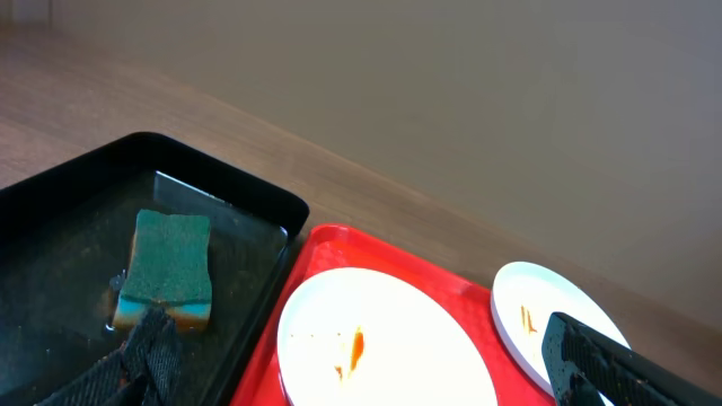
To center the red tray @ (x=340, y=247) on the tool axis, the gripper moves 0.024 m left and 0.151 m down.
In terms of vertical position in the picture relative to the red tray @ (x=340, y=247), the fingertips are further down.
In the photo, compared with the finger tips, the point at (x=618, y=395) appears lower.
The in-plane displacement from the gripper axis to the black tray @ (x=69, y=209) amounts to 0.236 m left and 0.060 m down.
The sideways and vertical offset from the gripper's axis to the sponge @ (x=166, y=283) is 0.132 m left and 0.085 m down.
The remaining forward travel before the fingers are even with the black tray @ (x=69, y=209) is 0.190 m.
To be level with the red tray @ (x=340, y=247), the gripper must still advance 0.275 m.
